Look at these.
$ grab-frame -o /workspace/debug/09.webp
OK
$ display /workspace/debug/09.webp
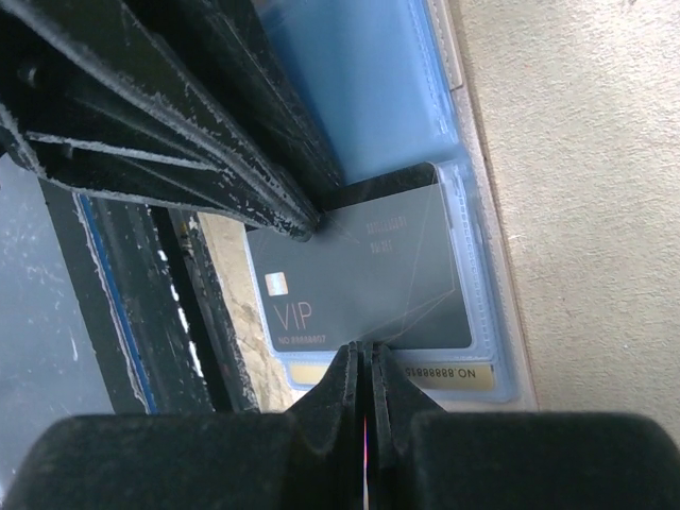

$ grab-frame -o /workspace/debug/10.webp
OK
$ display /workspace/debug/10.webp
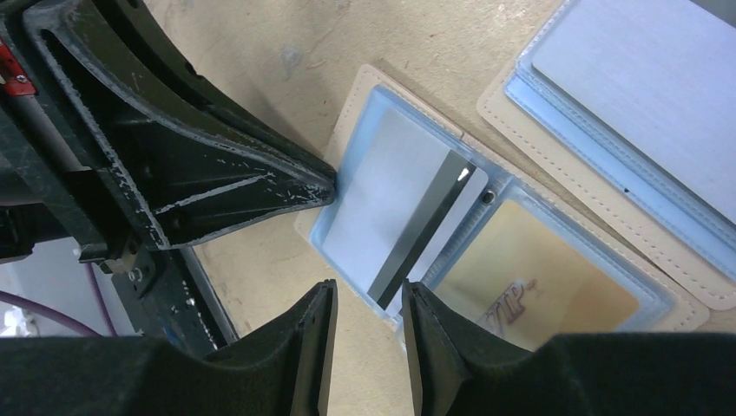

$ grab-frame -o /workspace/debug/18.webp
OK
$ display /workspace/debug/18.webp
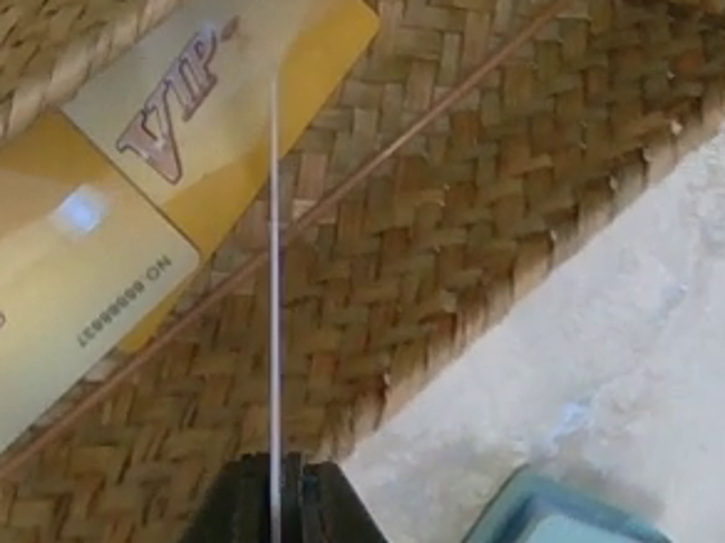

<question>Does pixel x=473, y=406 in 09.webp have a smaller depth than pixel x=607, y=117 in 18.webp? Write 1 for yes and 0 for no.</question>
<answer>1</answer>
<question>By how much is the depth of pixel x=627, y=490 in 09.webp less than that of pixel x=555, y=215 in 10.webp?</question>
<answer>11.4 cm</answer>
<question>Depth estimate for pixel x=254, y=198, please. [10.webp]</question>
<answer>18.1 cm</answer>
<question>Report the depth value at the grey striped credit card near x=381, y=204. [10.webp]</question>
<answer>18.7 cm</answer>
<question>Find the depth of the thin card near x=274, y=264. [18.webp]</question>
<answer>21.7 cm</answer>
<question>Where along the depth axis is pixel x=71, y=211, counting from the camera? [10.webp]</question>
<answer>13.8 cm</answer>
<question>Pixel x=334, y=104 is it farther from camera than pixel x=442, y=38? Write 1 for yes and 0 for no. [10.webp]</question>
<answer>1</answer>
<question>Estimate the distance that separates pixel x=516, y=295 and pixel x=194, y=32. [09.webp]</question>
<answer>11.3 cm</answer>
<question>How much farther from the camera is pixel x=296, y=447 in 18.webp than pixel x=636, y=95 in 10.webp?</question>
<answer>7.2 cm</answer>
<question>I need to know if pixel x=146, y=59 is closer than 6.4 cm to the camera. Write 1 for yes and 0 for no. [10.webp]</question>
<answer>0</answer>
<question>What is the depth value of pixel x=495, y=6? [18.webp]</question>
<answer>23.1 cm</answer>
